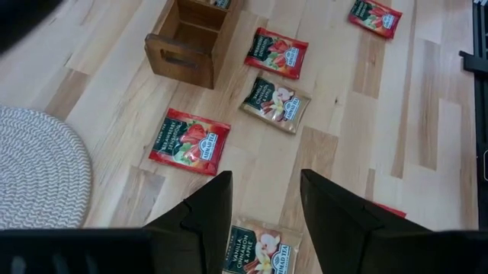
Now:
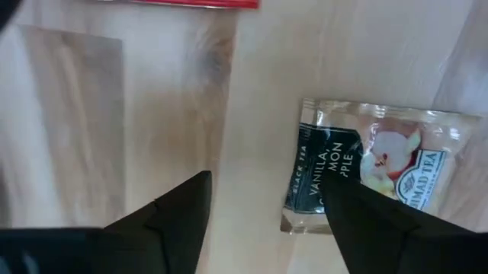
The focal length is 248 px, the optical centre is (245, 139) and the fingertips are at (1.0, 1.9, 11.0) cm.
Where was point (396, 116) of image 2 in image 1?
[270, 227]
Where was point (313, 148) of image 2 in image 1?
[235, 236]
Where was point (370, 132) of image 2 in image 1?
[260, 233]
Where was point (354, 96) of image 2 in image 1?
[253, 216]
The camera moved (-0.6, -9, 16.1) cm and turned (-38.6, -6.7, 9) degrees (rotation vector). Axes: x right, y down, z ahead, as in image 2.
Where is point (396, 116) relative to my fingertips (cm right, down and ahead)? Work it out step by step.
Match in image 1: (270, 227)
Lens distortion: small
With the camera's turn undone = (270, 227) rotated by (38.6, 6.7, -9) degrees = (301, 46)
Shift in x = 301 - 396 = -95 px
Pixels from centre = 301 - 245 = 56 px
Depth = (focal length * move right - pixels from centre * move ahead) / shift = (248 * (-0.6) - 56 * 16.1) / (-95) = (-148.8 - 901.6) / (-95) = -1050.4 / (-95) = 11.1 cm
Right of the camera ~ 6.9 cm
Down from the camera ~ -1.1 cm
From the fingertips = (right, down, depth) - fingertips = (6.9, -1.1, 11.1) - (1.0, 1.9, 11.0) = (5.9, -3.0, 0.1) cm
Between the fingers? no
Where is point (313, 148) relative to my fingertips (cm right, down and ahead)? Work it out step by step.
Match in image 1: (235, 236)
Lens distortion: small
With the camera's turn undone = (235, 236) rotated by (38.6, 6.7, -9) degrees = (267, 61)
Shift in y = 61 - 148 = -87 px
Pixels from centre = 61 - 139 = -78 px
Depth = (focal length * move down - pixels from centre * move ahead) / shift = (248 * (-9) - (-78) * 16.1) / (-87) = (-2232 - (-1255.8)) / (-87) = -976.2 / (-87) = 11.2 cm
Right of the camera = (x - centre x) * depth / focal length = (313 - 245) * 11.2 / 248 = 3.1 cm
Down from the camera = (y - centre y) * depth / focal length = (148 - 139) * 11.2 / 248 = 0.4 cm
From the fingertips = (right, down, depth) - fingertips = (3.1, 0.4, 11.2) - (1.0, 1.9, 11.0) = (2.1, -1.5, 0.2) cm
Between the fingers? maybe
